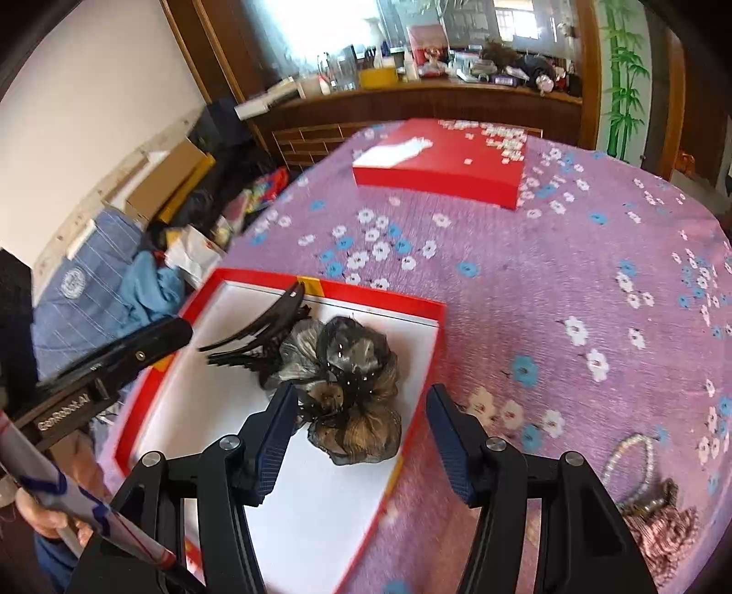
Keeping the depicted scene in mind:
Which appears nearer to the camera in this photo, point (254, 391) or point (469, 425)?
point (469, 425)

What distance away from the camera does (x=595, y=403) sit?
0.492 feet

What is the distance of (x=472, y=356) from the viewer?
0.202 meters

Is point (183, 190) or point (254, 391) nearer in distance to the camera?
point (254, 391)

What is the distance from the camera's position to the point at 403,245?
0.287 metres

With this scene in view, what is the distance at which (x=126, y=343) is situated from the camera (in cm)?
11.2

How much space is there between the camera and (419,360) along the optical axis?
0.205m

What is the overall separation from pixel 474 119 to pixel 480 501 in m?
0.757

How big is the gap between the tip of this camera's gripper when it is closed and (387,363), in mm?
42

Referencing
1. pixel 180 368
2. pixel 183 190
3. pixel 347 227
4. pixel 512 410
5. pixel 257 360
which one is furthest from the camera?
pixel 183 190

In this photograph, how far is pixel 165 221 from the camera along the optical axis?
2.563 feet

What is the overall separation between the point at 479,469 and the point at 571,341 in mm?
183

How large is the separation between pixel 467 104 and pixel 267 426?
0.753 metres

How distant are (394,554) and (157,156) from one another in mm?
1512

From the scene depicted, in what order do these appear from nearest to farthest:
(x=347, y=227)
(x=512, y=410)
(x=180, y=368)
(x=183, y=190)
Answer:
(x=512, y=410) < (x=180, y=368) < (x=347, y=227) < (x=183, y=190)

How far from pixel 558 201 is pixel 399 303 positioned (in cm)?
27.9

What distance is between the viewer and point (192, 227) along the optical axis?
75.7cm

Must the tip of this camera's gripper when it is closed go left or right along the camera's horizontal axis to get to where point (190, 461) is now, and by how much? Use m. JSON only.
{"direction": "left", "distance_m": 0.054}

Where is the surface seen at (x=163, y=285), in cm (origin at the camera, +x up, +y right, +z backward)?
(9.1, -59.4, -68.9)

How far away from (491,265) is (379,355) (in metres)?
0.158

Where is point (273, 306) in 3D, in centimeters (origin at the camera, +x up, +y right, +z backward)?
(0.8, -7.8, -24.1)

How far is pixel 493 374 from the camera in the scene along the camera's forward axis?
7.46 inches

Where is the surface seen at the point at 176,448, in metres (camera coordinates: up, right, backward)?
(-0.130, -0.180, -0.207)

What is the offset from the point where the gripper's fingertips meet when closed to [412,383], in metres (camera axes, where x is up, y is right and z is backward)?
(-0.012, 0.036, -0.067)

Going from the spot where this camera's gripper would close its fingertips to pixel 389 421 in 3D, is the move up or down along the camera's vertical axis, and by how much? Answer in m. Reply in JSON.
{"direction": "down", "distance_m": 0.028}

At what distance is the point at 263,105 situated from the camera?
0.760m
